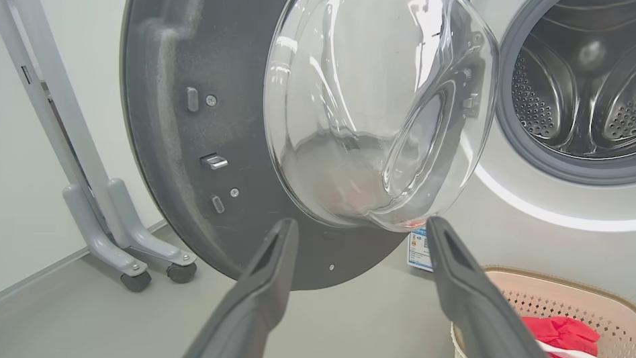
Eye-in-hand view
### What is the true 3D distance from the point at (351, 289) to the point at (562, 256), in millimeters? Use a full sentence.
The Euclidean distance from the point at (351, 289) to the point at (562, 256) measures 415 millimeters.

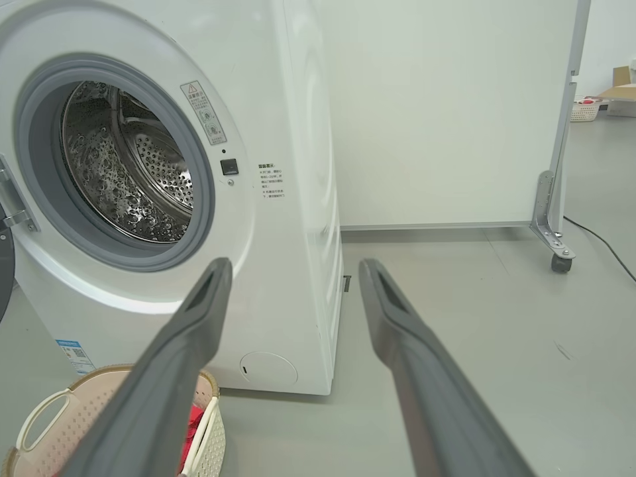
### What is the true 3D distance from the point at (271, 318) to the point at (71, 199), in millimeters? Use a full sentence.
The Euclidean distance from the point at (271, 318) to the point at (71, 199) measures 421 millimeters.

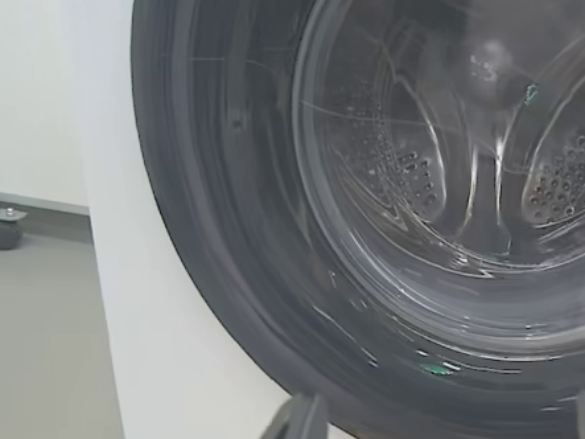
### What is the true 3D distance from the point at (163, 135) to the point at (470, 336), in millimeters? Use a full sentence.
The Euclidean distance from the point at (163, 135) to the point at (470, 336) measures 236 millimeters.

